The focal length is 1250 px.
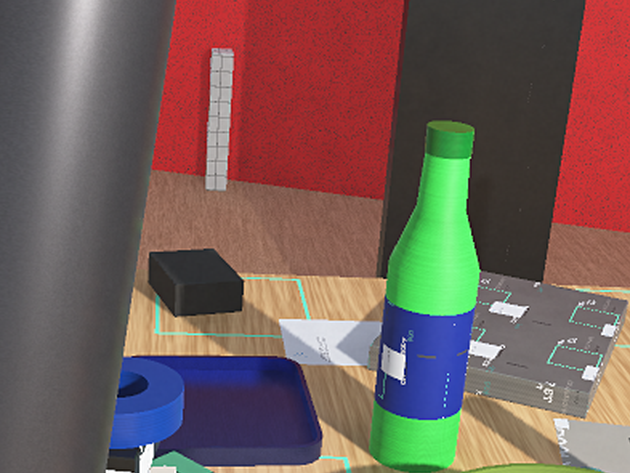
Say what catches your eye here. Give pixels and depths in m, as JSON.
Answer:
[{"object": "bottle", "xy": [428, 315], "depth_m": 0.797}, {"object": "box", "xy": [194, 282], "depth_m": 1.053}]

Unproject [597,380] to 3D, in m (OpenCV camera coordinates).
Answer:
(0.220, 0.112, 0.964)

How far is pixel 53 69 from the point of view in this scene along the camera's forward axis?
31.1 centimetres

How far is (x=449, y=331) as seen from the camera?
803 millimetres

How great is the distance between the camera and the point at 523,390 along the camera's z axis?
94.1 cm

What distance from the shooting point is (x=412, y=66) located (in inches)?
98.96

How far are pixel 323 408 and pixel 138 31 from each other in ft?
2.034

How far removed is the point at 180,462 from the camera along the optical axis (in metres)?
0.780

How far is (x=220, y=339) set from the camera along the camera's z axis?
1.020 m

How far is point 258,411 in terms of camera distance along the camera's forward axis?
897 mm

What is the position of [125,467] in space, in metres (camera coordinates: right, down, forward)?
(-0.092, 0.112, 0.610)

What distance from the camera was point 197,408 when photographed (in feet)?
2.935
